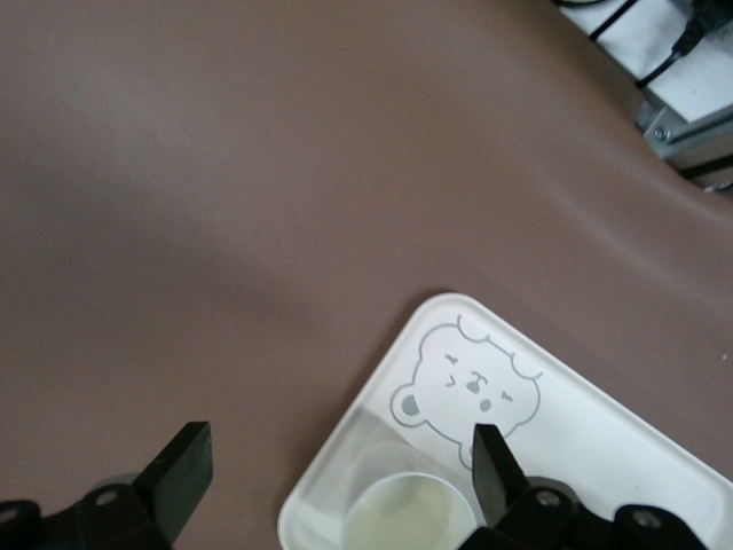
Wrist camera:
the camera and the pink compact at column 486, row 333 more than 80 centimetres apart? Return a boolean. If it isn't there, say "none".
none

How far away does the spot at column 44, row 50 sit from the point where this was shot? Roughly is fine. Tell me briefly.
Close to 30 centimetres.

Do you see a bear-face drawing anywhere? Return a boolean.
True

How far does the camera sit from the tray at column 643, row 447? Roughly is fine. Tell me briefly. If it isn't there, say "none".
The depth is 34 centimetres.

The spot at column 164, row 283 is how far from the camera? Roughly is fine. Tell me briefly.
It's 31 centimetres away.

